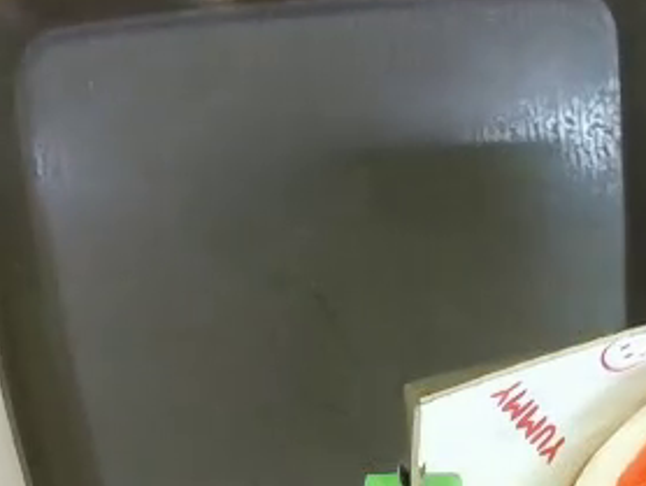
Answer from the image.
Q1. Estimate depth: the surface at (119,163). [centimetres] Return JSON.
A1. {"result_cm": 34.4}

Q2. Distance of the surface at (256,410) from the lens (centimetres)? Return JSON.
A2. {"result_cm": 36.2}

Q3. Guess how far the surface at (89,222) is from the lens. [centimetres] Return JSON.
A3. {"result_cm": 35.0}

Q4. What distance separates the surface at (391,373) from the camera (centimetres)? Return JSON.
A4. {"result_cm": 35.3}

